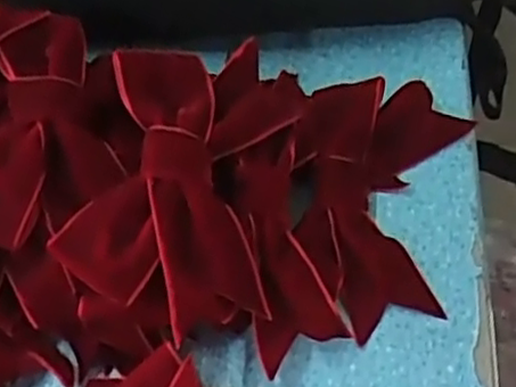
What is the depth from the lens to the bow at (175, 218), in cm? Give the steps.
Opposite edges: (113, 53), (184, 334)
Real span across the view ≈ 12.4 cm
Apparent span = sqrt((184 - 113)^2 + (334 - 53)^2) = 290 px
Focal length ≈ 770 px
Distance = focal length * real span / apparent span = 770 * 12.4 / 290 = 32.9 cm
